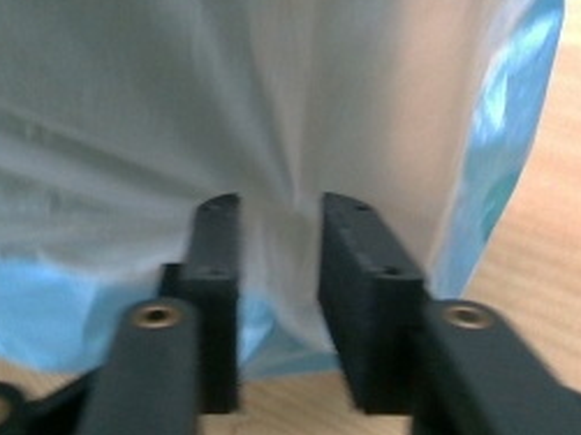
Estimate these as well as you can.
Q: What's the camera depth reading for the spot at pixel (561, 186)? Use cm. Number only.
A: 23.1
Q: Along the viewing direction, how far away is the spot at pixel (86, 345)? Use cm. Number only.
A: 17.3
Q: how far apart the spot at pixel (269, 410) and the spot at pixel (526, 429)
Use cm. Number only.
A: 12.5
